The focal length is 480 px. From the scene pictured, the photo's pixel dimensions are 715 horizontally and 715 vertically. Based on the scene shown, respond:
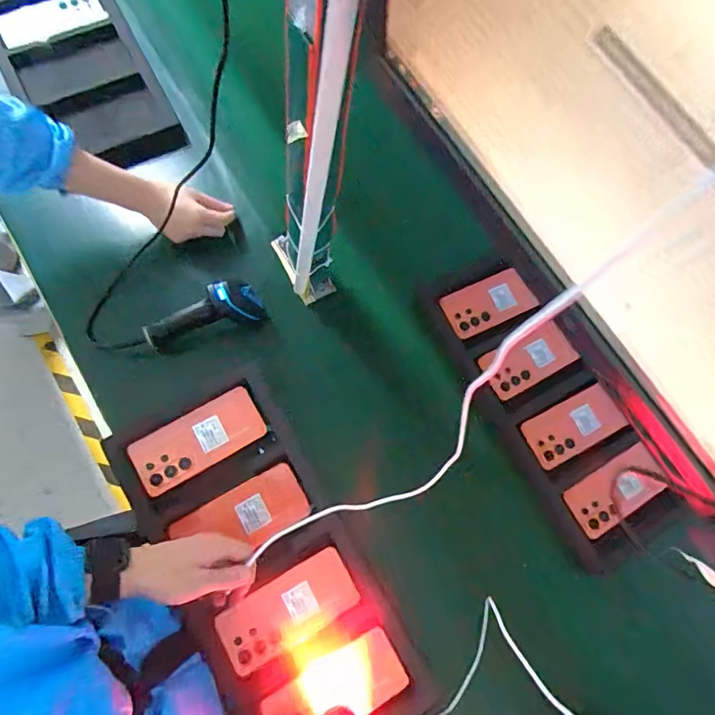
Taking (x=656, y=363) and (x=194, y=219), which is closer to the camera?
(x=656, y=363)

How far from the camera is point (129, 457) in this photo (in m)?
0.62

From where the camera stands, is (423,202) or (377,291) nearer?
(423,202)

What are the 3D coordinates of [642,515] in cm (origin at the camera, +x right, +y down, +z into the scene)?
(40.5, 22.5, 68.6)

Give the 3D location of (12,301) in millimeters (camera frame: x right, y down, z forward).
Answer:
(-903, -146, 1228)

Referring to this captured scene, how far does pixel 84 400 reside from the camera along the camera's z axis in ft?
4.72

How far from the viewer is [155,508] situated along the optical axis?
0.62 meters

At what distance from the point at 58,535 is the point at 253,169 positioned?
0.66m

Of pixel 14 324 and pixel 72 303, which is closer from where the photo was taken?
pixel 72 303

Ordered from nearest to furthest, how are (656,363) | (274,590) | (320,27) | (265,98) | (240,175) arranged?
1. (656,363)
2. (320,27)
3. (274,590)
4. (265,98)
5. (240,175)

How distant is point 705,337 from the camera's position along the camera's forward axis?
22.6 cm

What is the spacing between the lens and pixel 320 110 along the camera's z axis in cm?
42.1

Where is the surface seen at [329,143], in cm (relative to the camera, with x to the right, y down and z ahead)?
(-2.8, -21.2, 47.2)

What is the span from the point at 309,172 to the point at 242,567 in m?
0.43

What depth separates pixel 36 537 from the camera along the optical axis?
41.7 cm

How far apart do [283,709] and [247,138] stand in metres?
0.85

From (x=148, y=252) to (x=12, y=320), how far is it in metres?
0.95

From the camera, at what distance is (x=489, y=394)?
75.8 cm

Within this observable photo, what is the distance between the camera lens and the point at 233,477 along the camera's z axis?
64.1 cm

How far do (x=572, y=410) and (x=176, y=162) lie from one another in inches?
31.53

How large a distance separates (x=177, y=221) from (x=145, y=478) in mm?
402

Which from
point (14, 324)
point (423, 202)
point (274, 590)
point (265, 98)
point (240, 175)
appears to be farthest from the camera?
point (14, 324)

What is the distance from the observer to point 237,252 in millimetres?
793
